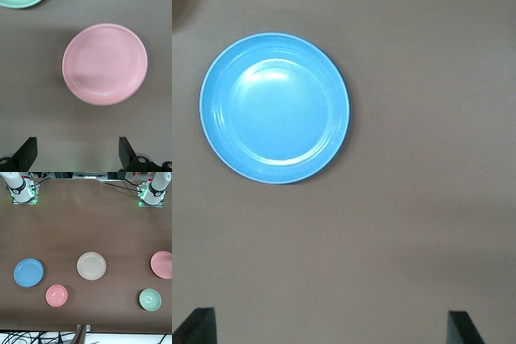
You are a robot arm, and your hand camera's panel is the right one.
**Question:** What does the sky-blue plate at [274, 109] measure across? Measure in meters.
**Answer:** 0.201 meters.

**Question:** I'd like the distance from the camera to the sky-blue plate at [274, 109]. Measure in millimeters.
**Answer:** 541 millimeters.

